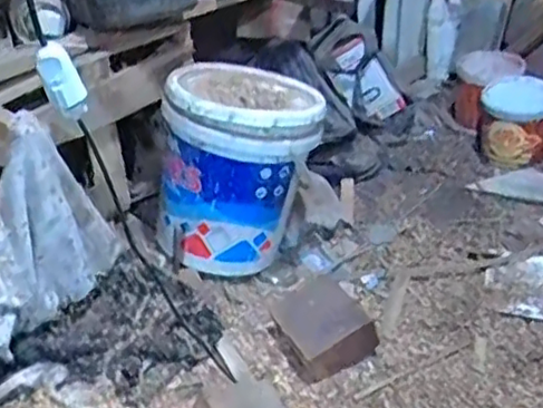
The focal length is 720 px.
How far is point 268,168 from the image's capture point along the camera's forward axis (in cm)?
133.9

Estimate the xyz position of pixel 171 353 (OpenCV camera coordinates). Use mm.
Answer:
(-164, 244, 1184)

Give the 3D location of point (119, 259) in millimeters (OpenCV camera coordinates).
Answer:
(-266, 97, 1265)

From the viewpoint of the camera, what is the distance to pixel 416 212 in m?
1.702

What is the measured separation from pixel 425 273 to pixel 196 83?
24.02 inches

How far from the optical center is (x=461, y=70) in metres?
2.146

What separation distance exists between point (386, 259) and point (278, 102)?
41.3 cm

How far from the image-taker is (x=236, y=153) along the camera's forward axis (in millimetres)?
1307

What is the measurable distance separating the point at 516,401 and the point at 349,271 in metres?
0.435

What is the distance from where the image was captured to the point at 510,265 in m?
1.492

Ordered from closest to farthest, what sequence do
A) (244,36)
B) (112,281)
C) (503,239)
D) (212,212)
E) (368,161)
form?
(112,281), (212,212), (503,239), (368,161), (244,36)

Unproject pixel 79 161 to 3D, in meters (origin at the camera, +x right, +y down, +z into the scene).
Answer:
(-0.374, -0.084, 1.401)

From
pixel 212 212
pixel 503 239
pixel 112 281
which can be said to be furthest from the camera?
pixel 503 239

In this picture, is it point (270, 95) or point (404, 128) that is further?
point (404, 128)

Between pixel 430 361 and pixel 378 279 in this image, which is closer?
pixel 430 361

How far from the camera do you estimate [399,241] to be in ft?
5.256

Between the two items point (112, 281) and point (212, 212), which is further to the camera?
point (212, 212)

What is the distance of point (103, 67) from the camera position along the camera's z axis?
4.198 ft

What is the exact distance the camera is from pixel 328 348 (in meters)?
1.222

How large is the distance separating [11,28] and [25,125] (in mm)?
435

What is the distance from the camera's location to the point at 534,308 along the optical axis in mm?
1376

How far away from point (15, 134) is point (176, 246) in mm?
483

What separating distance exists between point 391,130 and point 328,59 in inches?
10.61
